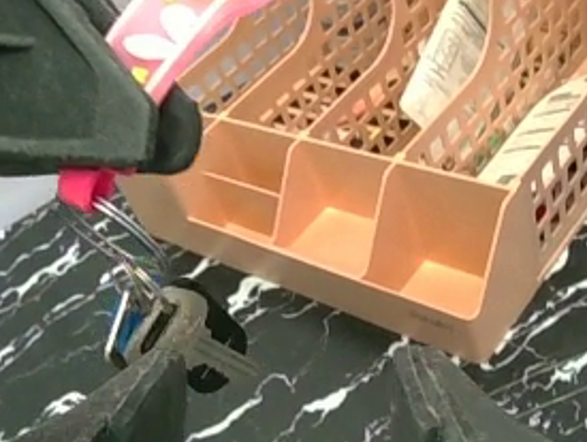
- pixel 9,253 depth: 29.2 inches
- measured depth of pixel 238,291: 24.1 inches
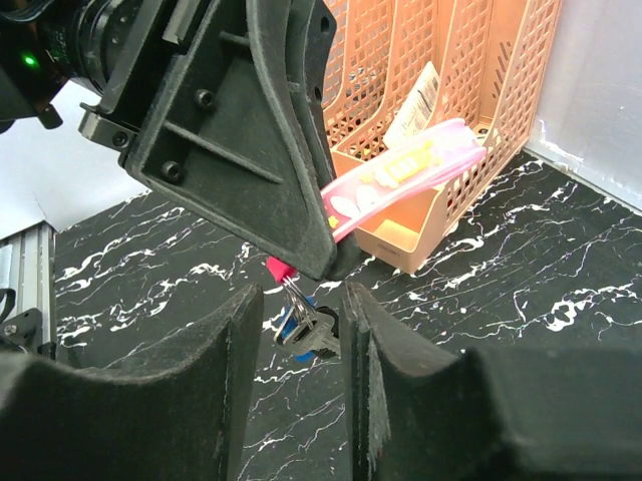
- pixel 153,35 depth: 5.4 inches
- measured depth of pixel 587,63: 18.9 inches
